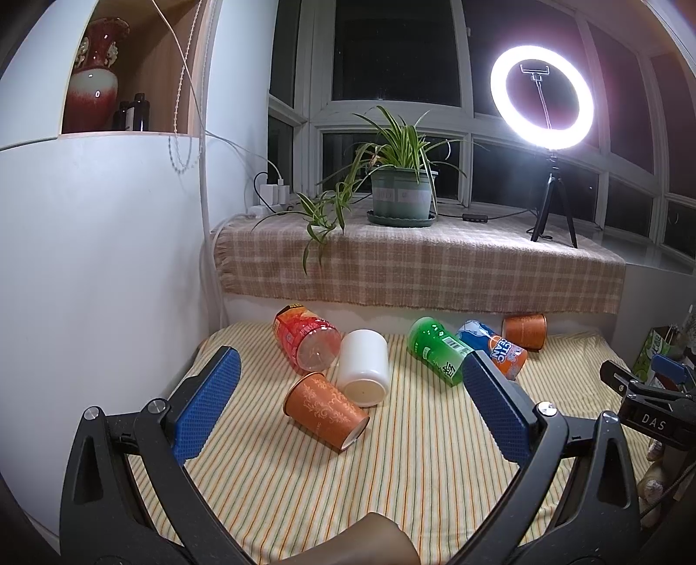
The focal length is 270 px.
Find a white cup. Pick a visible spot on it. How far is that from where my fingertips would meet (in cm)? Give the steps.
Where the fingertips would meet: at (348, 344), depth ≈ 13.1 cm
White cup: at (363, 357), depth ≈ 34.6 cm
Ahead = object depth - fingertip depth = 34.6 - 13.1 = 21.5 cm
Right of the fingertips ≈ 1.9 cm
Down from the fingertips ≈ 7.6 cm
Straight-line distance = √(ahead² + right² + down²) = √(21.5² + 1.9² + 7.6²) = 22.9 cm
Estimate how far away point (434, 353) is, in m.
0.39
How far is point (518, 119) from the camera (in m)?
0.43
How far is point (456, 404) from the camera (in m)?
0.33
